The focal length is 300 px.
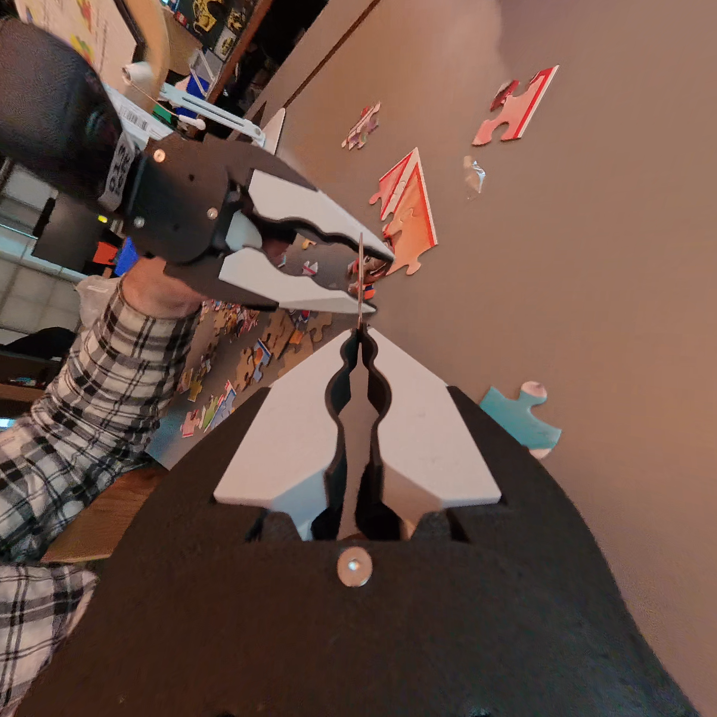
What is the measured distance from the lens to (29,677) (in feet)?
0.760

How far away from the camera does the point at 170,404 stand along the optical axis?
490mm

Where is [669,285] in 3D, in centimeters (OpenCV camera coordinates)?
(11.1, -2.6, 10.8)

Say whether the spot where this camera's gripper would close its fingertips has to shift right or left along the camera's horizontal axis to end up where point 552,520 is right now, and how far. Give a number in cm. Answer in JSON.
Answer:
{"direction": "right", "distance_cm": 3.8}

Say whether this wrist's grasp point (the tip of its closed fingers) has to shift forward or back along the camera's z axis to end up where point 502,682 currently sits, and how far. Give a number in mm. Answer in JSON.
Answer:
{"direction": "back", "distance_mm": 114}

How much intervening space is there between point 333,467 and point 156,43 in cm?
49.8

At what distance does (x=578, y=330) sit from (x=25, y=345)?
169.61 inches

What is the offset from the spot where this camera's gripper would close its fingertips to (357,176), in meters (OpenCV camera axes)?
(-0.001, -0.154, 0.127)

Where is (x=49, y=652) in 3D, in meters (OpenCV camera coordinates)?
(-0.256, 0.244, 0.249)

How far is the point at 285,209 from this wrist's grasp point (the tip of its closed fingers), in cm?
9.8

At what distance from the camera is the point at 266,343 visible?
31.4 cm

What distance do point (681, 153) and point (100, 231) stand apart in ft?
21.523

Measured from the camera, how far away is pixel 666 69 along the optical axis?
5.02 inches

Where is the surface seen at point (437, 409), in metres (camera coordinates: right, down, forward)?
(0.023, 0.015, 0.086)

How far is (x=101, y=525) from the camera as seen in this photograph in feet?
2.269

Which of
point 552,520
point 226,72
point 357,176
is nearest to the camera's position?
point 552,520

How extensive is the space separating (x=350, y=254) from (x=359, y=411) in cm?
13.5

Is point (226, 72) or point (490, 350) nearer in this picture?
point (490, 350)

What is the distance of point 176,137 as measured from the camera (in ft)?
0.588

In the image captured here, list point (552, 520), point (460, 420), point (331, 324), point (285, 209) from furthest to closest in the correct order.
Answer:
point (331, 324) → point (285, 209) → point (460, 420) → point (552, 520)

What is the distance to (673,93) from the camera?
0.123 metres

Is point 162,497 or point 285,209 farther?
point 285,209

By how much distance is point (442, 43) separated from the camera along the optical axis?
24.5 centimetres

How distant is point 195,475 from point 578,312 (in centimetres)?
14.8

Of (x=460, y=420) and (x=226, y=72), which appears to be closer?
(x=460, y=420)

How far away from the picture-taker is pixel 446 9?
0.255 meters

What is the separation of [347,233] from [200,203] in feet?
0.295
